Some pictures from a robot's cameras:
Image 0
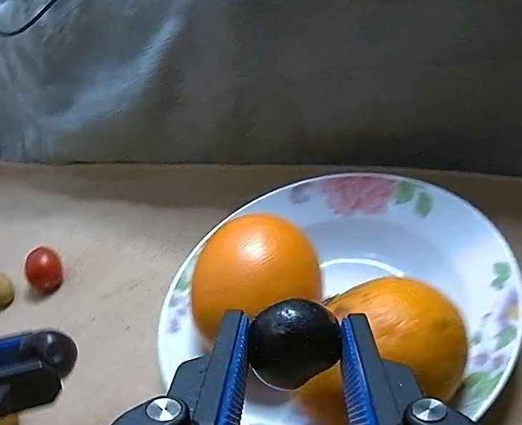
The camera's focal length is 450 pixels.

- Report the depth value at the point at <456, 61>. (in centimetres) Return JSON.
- {"value_cm": 21.6}
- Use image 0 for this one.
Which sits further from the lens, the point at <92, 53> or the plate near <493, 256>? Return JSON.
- {"value": "point at <92, 53>"}
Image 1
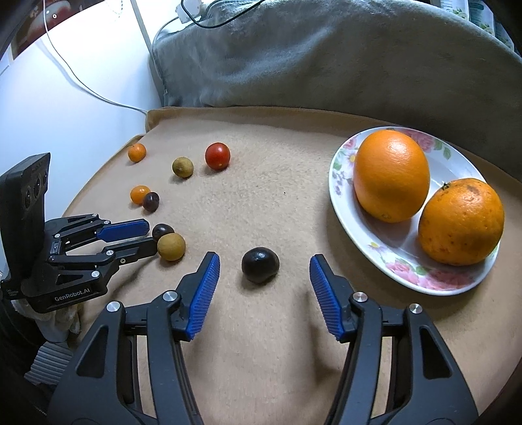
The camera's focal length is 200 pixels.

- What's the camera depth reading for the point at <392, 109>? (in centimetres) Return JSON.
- {"value_cm": 18.1}
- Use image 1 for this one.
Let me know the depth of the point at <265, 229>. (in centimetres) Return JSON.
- {"value_cm": 17.1}
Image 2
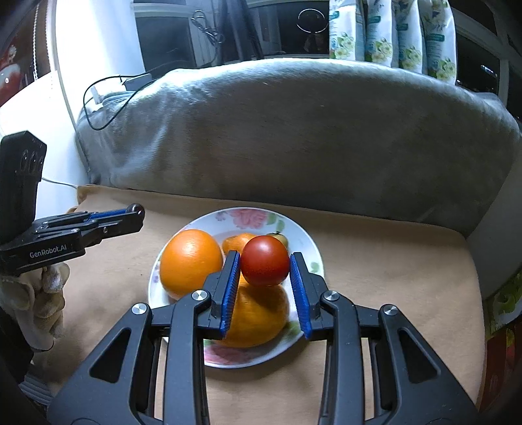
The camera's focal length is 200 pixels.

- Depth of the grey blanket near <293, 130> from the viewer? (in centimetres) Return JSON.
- {"value_cm": 18.7}
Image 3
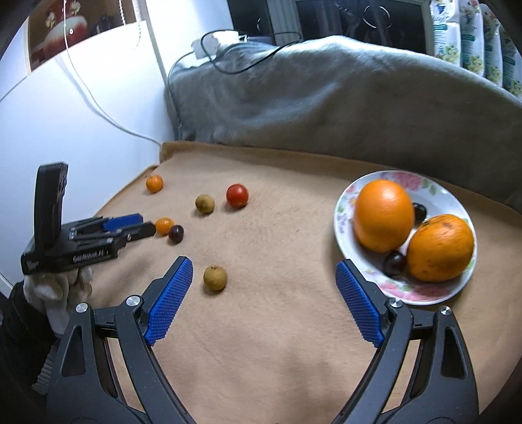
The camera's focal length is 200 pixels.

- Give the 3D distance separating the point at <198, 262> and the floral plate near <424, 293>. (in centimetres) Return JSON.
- {"value_cm": 24.0}
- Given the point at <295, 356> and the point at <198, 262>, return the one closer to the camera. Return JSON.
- {"value": "point at <295, 356>"}
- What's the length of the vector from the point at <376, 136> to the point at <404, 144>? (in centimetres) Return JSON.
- {"value_cm": 4.3}
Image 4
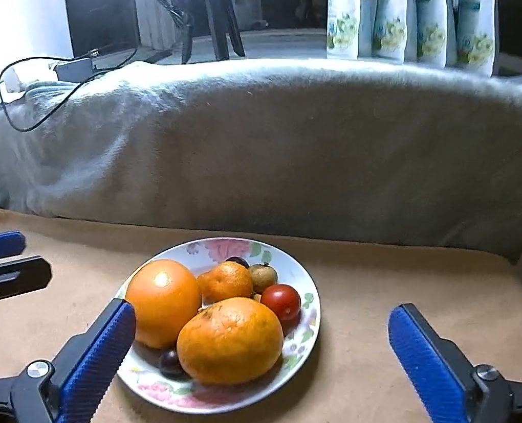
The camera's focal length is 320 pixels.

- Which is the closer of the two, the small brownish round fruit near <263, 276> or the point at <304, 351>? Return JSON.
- {"value": "point at <304, 351>"}
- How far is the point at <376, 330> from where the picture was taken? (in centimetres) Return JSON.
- {"value_cm": 23.9}
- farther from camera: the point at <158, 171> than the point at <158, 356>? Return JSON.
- {"value": true}
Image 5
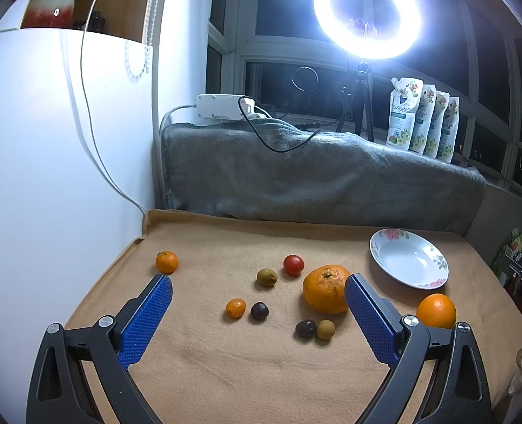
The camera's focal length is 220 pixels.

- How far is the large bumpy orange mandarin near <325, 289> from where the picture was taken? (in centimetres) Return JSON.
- {"value_cm": 24.7}
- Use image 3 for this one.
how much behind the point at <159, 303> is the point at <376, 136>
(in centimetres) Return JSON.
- {"value_cm": 15.9}
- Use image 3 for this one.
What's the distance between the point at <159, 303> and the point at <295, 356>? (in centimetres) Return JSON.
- {"value_cm": 12.6}
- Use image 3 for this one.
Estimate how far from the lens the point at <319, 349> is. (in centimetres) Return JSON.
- {"value_cm": 13.1}
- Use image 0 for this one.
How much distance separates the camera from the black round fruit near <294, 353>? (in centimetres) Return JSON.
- {"value_cm": 11.0}
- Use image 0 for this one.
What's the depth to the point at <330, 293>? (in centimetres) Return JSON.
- {"value_cm": 23.8}
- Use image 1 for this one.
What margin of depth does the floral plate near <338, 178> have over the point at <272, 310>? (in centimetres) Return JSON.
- {"value_cm": 2.9}
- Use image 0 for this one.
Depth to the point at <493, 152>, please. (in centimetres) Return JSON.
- {"value_cm": 24.3}
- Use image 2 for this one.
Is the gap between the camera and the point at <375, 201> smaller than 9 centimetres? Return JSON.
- {"value": false}
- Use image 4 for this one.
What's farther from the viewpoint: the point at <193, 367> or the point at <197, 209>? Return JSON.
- {"value": "point at <197, 209>"}
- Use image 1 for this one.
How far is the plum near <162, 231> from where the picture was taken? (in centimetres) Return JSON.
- {"value_cm": 17.3}
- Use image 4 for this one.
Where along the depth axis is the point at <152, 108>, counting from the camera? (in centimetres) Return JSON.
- {"value_cm": 27.4}
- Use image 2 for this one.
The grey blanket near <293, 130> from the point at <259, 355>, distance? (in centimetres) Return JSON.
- {"value_cm": 20.2}
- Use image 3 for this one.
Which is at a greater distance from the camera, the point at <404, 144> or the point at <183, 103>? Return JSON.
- {"value": "point at <183, 103>"}
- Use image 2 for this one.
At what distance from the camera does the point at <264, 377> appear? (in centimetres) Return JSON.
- {"value_cm": 12.7}
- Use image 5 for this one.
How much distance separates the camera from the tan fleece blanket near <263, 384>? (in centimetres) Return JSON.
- {"value_cm": 17.2}
